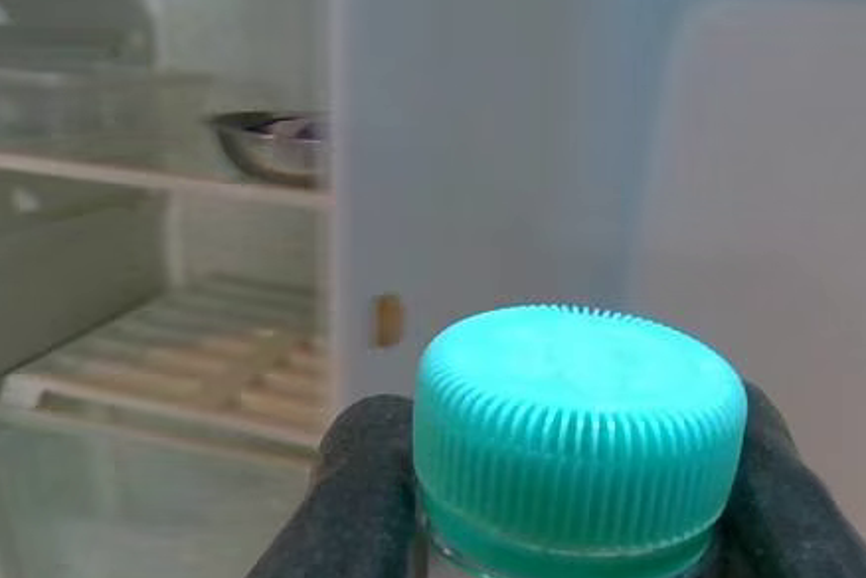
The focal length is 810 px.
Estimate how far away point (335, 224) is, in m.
0.195
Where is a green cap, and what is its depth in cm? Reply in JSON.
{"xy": [580, 434], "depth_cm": 6.2}
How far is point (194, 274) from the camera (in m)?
0.804
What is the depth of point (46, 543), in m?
0.615
